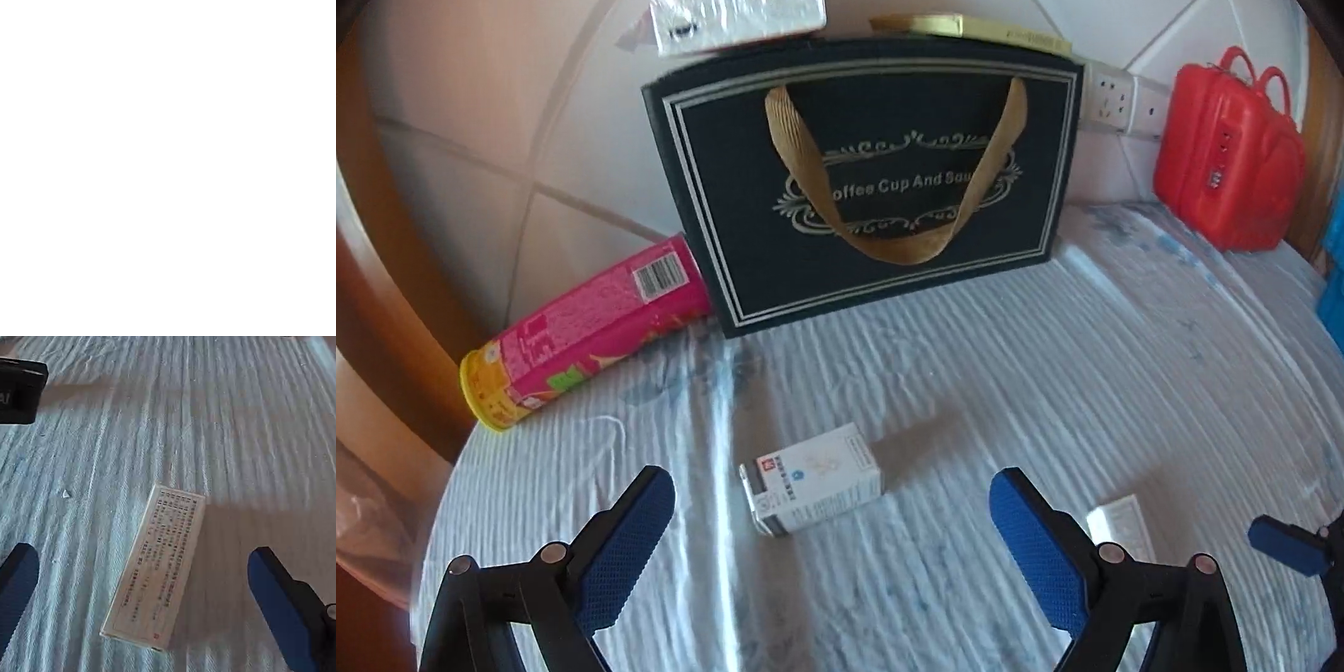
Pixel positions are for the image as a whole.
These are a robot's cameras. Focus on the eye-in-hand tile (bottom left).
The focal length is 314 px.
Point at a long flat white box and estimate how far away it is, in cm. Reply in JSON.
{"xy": [155, 569], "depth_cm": 13.1}
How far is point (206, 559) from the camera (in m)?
0.14
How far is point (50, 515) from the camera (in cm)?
15.0
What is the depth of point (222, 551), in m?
0.14
